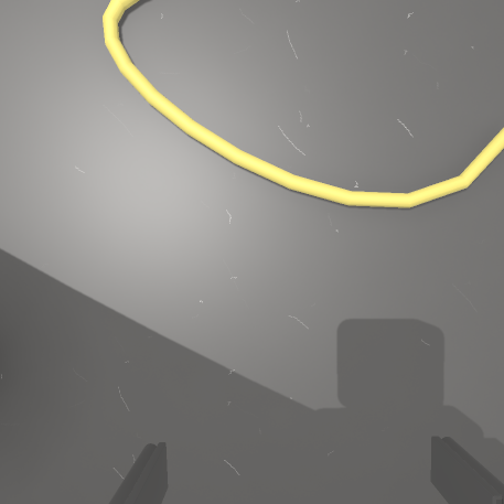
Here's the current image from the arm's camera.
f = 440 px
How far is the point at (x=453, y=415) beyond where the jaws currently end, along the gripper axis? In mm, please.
74 mm.
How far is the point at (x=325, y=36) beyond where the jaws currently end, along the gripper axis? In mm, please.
71 mm.
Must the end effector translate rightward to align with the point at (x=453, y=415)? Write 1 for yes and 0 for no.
1
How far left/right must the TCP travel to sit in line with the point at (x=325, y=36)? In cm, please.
1.6 cm right.
